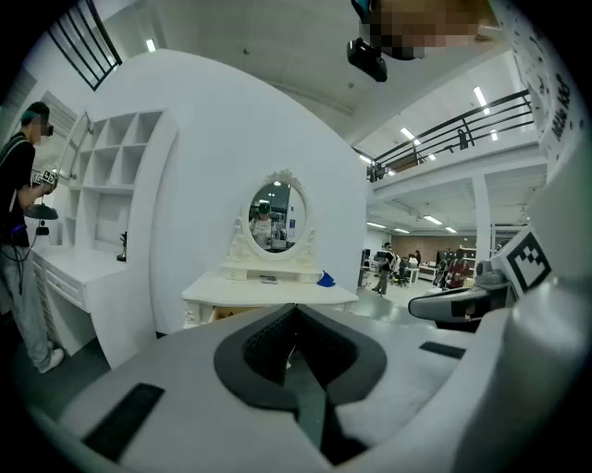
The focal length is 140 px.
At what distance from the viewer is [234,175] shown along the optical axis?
3.195ft

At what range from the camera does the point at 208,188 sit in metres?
0.921

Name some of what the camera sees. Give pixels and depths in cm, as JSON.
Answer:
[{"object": "table", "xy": [267, 291], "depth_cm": 76.7}]

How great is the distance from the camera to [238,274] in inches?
33.81

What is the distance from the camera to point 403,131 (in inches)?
139.26

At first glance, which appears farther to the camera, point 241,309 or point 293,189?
point 293,189

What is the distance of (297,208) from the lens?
1.128 meters

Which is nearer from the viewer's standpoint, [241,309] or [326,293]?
[241,309]

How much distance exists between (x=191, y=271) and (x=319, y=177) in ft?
4.277

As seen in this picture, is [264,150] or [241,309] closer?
[241,309]

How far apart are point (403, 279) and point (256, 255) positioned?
6059mm

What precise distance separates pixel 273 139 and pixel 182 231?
1.037 m

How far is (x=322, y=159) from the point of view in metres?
1.197

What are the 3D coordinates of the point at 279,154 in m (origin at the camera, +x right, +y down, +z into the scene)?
(-0.126, -0.692, 1.072)

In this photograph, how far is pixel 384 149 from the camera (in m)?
4.602

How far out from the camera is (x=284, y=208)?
109.9cm

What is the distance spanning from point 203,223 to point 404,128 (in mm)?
6374

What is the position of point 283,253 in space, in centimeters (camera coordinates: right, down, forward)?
(-8.8, 13.1, 107.7)
